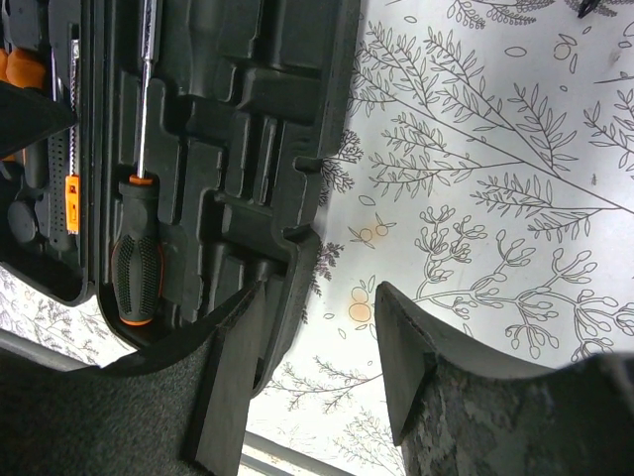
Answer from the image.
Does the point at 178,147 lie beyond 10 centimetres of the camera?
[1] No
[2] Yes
[2] Yes
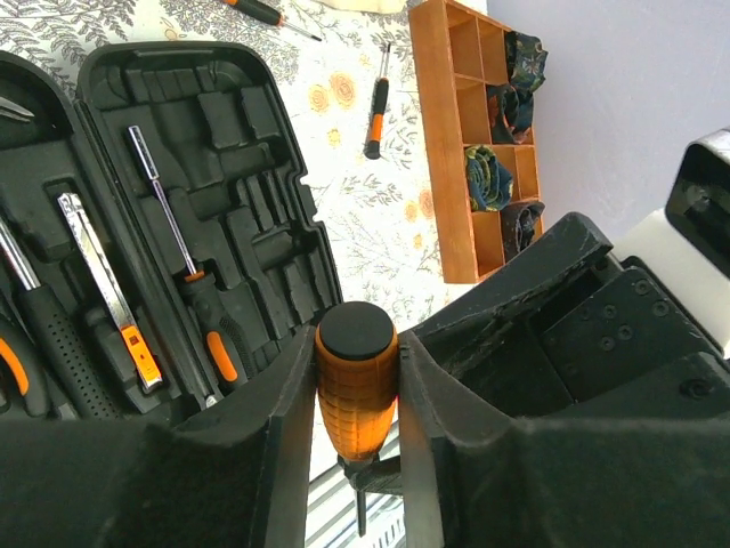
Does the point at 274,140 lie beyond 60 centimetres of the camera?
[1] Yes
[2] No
[2] No
